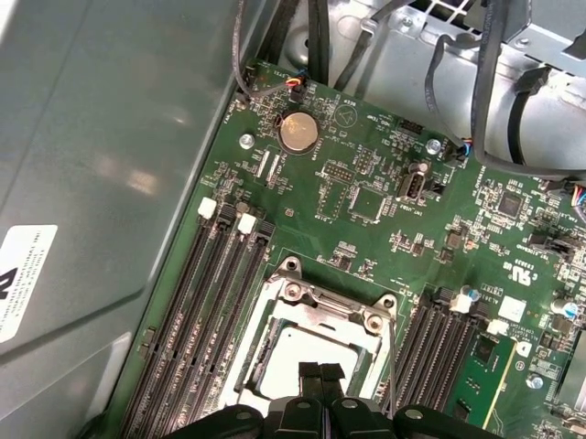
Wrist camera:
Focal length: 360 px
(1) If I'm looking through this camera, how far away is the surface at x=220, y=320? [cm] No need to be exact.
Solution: approx. 19 centimetres
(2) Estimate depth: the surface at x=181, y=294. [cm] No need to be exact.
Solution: approx. 19 centimetres
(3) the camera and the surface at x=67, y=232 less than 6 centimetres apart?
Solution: no
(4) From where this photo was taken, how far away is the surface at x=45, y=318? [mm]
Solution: approx. 101 millimetres
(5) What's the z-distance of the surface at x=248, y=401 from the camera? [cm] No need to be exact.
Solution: approx. 18 centimetres
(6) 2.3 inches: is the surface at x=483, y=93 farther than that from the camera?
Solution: yes
